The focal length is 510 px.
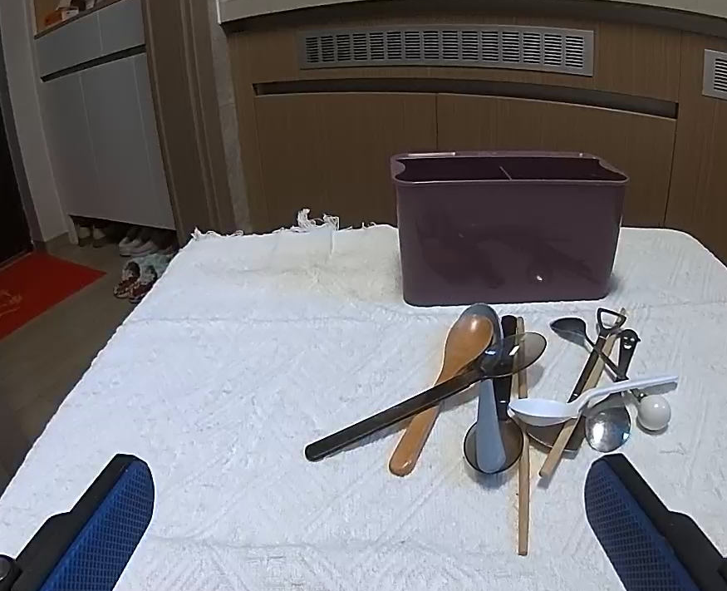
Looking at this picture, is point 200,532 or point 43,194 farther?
point 43,194

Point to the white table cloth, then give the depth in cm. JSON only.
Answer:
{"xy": [288, 575], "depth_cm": 20.6}

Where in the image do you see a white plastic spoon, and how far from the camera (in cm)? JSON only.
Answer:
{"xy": [581, 400], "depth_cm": 28.0}

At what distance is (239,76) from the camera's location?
1094 millimetres

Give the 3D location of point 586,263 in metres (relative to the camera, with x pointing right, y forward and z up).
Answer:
(0.181, 0.388, 0.026)

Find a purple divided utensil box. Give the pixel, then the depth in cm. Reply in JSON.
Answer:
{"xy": [509, 235], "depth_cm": 37.9}

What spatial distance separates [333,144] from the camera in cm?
106.5

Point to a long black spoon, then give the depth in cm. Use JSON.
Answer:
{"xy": [405, 404], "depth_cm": 29.6}

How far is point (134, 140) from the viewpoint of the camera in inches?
63.73

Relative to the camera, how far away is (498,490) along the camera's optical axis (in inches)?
9.66

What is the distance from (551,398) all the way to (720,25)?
732mm

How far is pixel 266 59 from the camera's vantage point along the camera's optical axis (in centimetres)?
104.1

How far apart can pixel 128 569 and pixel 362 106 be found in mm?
944

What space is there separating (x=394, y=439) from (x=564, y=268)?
0.207m

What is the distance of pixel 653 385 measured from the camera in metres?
0.293

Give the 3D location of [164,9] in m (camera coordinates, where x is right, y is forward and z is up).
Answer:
(-0.442, 0.950, 0.638)

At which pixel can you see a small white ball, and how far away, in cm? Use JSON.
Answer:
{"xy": [653, 411], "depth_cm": 26.4}

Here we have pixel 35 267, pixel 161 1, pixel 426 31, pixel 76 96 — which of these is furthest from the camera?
pixel 35 267

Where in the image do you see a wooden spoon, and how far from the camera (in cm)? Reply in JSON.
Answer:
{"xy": [467, 344], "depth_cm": 33.9}

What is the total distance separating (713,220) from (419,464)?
78.2 centimetres

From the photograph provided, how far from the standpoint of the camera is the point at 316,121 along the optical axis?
1058 mm

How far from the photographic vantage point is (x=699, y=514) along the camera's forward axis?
0.207m

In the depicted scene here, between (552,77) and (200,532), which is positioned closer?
(200,532)
